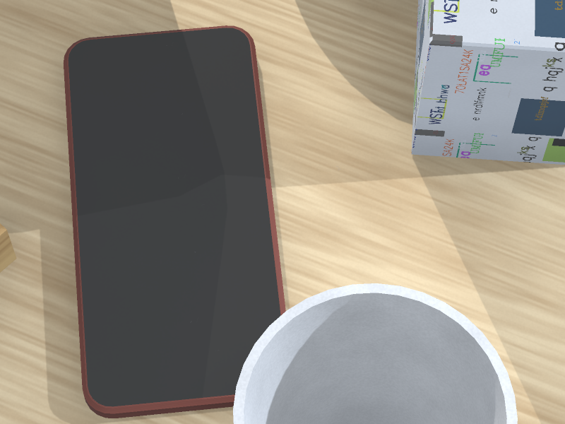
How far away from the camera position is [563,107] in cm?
56.7

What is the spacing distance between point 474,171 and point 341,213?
0.169 ft

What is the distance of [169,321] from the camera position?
1.868ft

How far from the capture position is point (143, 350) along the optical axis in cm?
56.5

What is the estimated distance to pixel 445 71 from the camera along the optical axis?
551mm

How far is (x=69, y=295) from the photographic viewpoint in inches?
22.92

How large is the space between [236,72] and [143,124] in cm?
4.0

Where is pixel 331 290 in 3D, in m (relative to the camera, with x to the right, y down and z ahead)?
(0.014, 0.023, 0.484)

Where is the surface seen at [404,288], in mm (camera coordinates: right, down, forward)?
(35, 22, 485)

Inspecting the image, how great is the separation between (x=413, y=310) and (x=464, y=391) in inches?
1.27

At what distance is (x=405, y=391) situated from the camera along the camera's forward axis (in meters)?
0.530

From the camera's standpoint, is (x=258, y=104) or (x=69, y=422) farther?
(x=258, y=104)

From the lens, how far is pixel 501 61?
543 millimetres

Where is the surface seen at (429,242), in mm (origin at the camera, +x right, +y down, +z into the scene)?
(52, 11, 592)

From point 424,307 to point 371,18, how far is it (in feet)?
0.586

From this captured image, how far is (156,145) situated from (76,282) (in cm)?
5.9

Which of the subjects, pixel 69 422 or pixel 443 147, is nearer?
pixel 69 422

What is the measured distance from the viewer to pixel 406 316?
0.492 metres

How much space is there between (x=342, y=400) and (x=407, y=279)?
64mm

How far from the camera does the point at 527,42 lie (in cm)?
53.5
